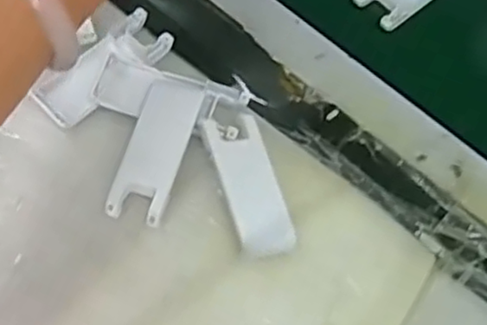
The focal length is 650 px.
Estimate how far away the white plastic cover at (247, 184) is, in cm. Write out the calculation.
Opposite edges: (212, 116), (263, 257)
Actual size ~ 9.9 cm
Size in the image = sqrt((263 - 212)**2 + (257 - 116)**2) = 150 px
Distance = focal length * actual size / size in the image = 650 * 9.9 / 150 = 42.9 cm
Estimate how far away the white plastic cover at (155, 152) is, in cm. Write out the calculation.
Opposite edges: (167, 79), (115, 217)
Actual size ~ 10.1 cm
Size in the image = sqrt((167 - 115)**2 + (217 - 79)**2) = 147 px
Distance = focal length * actual size / size in the image = 650 * 10.1 / 147 = 44.7 cm
